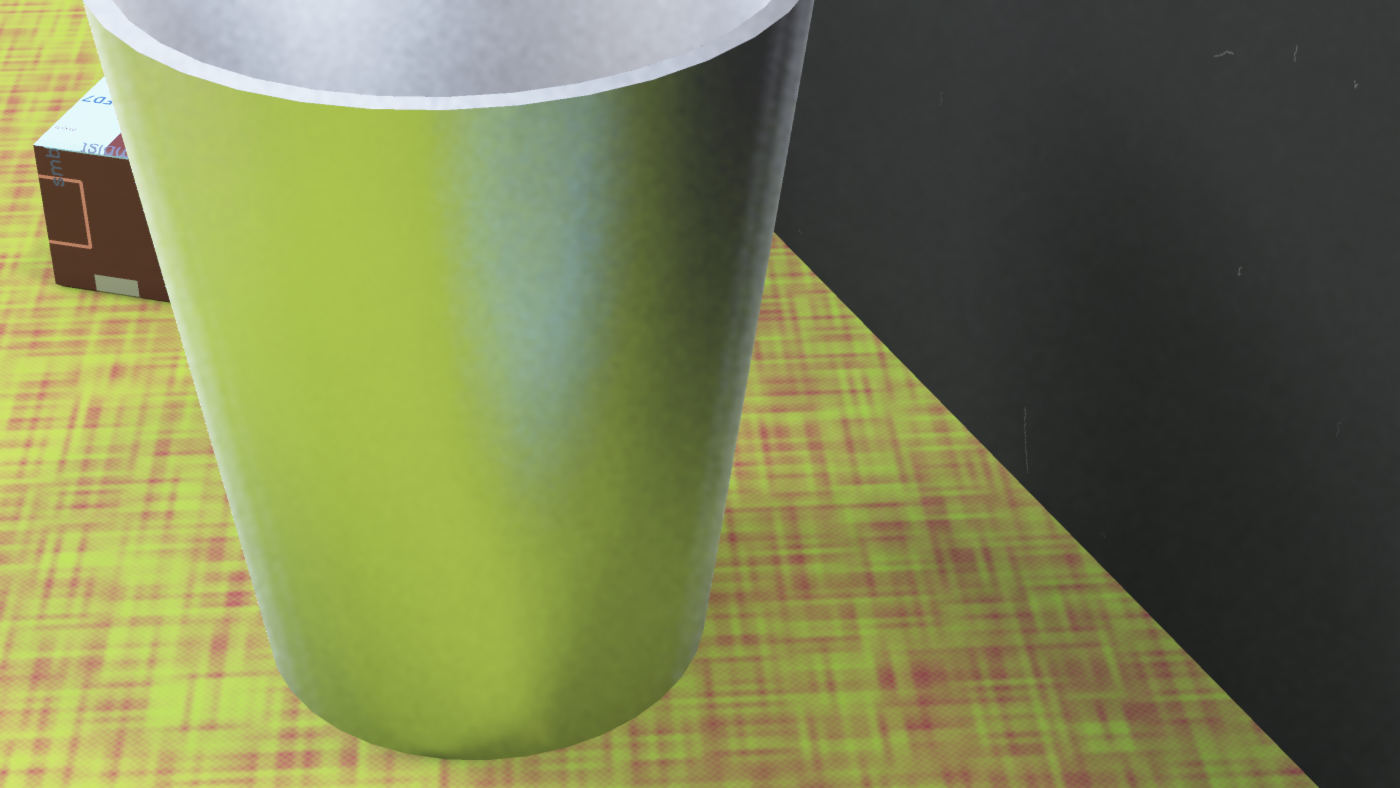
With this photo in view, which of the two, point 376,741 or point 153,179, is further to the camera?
point 376,741

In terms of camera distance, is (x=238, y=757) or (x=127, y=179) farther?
(x=127, y=179)

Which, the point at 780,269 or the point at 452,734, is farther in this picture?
the point at 780,269

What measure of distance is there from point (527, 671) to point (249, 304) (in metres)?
0.06

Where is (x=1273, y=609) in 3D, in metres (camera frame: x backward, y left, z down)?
(-0.324, -0.075, 0.028)

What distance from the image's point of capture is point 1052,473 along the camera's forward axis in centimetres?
37.0

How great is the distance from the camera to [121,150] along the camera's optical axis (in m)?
0.41

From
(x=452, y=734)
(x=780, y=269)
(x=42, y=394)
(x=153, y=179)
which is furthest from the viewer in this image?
(x=780, y=269)

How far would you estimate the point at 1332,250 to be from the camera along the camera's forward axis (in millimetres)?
294

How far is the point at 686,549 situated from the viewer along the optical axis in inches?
12.68

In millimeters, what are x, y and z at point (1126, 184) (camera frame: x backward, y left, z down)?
(-332, -57, -28)

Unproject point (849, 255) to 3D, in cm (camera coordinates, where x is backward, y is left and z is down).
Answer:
(-41.7, -2.5, -2.3)

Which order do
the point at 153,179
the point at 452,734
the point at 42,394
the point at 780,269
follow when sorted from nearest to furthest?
the point at 153,179
the point at 452,734
the point at 42,394
the point at 780,269

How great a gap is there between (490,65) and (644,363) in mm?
72

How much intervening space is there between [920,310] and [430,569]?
12.1cm

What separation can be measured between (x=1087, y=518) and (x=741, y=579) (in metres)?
0.05

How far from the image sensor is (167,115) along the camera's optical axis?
0.27m

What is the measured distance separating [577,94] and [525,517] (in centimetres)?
6.0

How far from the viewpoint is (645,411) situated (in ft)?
0.97

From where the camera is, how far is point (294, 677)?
0.33 m

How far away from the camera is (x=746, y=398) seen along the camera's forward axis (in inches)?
15.71

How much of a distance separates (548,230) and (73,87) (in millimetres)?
247

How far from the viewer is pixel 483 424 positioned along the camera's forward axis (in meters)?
0.29
